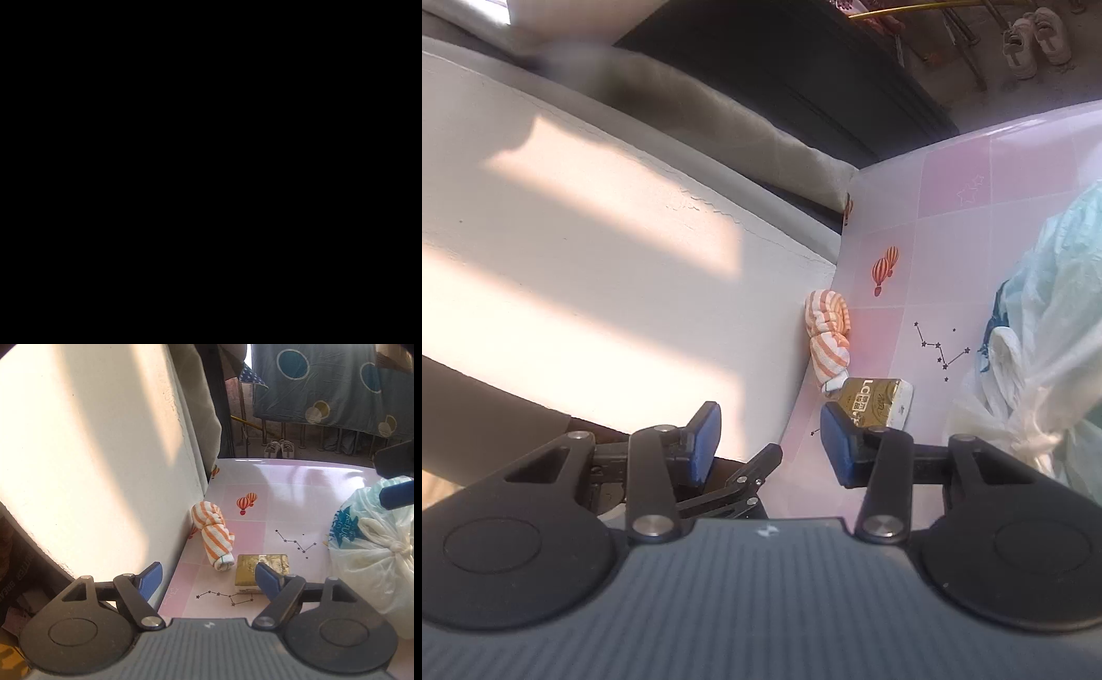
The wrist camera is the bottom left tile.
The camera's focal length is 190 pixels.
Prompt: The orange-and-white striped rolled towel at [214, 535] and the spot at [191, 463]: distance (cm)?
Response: 15.6 centimetres

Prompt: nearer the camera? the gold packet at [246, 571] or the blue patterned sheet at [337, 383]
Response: the gold packet

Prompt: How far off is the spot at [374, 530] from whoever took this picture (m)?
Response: 0.187 metres

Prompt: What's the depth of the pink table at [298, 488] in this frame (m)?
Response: 0.377 metres

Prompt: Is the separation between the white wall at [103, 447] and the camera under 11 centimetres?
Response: nope

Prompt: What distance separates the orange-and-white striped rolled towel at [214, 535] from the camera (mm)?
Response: 293 millimetres

